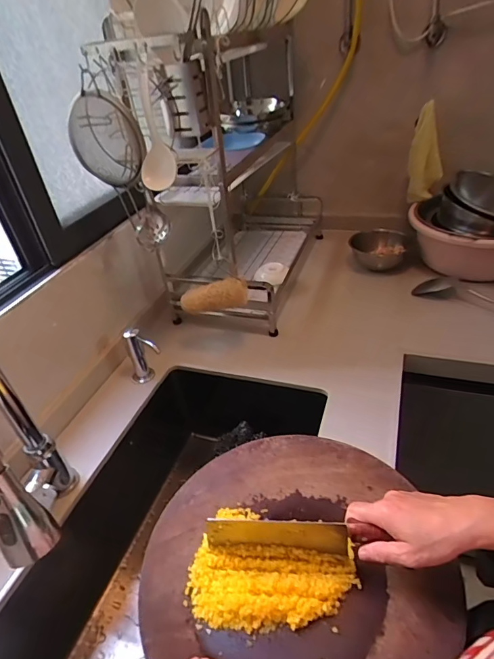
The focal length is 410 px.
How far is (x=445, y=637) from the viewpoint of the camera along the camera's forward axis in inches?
16.50

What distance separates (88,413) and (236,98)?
903 millimetres

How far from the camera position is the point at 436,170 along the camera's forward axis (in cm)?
104.9

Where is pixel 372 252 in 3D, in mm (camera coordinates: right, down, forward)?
(345, -213, 1123)

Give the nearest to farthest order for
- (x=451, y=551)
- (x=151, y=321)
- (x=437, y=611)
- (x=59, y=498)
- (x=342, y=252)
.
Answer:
(x=451, y=551)
(x=437, y=611)
(x=59, y=498)
(x=151, y=321)
(x=342, y=252)

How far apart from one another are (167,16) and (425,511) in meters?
0.695

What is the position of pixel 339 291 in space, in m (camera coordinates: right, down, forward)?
(0.239, -0.097, 1.059)

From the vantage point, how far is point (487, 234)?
92.6 centimetres

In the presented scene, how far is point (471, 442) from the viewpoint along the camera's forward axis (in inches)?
35.41

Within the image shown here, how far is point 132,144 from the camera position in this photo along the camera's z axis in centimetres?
69.4

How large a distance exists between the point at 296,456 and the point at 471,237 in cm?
66.1

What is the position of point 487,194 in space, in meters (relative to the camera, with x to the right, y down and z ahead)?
(0.600, -0.337, 1.020)

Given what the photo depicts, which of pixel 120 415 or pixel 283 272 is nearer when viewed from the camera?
pixel 120 415

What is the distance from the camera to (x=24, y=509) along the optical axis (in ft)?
1.257

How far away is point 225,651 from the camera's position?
17.25 inches

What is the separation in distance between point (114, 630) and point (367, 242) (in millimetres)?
1026

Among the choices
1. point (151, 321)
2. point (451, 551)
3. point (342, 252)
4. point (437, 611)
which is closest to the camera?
point (451, 551)

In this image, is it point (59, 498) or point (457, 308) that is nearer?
point (59, 498)

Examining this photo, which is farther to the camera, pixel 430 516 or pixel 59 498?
pixel 59 498

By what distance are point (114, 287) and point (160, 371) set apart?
0.265 metres

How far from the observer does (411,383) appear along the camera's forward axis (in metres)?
0.894

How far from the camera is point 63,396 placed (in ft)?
2.766

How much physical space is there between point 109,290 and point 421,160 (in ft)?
2.767
